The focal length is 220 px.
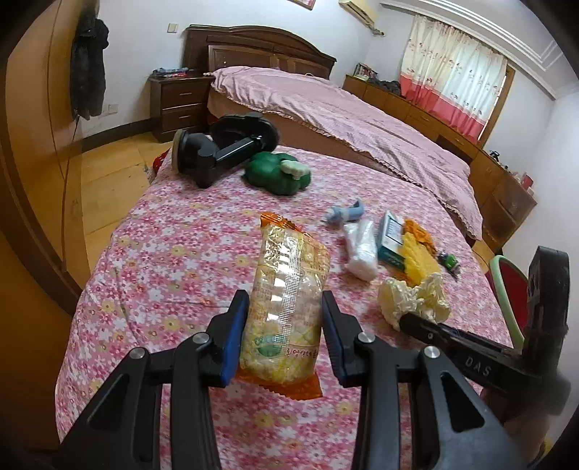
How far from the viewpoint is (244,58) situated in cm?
152.5

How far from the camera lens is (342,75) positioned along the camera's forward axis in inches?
106.45

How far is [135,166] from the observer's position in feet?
3.78

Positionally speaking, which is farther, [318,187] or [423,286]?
[318,187]

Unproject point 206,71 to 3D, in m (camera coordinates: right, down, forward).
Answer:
(-0.661, -1.387, 1.363)

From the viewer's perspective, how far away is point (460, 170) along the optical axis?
1128mm

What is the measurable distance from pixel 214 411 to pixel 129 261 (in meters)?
0.14

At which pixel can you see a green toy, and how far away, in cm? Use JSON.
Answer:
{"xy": [279, 174], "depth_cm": 27.9}

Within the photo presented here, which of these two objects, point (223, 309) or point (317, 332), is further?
point (223, 309)

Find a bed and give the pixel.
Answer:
[344,116]

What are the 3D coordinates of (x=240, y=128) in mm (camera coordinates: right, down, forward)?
(-71, -171, 310)

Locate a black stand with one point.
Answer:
[224,148]

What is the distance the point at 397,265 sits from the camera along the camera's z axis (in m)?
0.24

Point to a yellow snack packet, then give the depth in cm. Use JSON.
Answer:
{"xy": [288, 300], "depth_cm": 10.3}

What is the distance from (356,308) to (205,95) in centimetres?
179.7

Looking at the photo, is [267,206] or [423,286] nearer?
[423,286]

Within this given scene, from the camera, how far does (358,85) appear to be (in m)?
2.73

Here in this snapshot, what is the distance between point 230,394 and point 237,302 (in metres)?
0.08

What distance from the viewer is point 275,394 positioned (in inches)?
5.05

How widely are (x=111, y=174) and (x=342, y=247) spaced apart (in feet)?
4.89

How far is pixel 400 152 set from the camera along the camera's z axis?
864 millimetres

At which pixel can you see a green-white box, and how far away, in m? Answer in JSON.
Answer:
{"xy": [391, 239], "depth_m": 0.249}
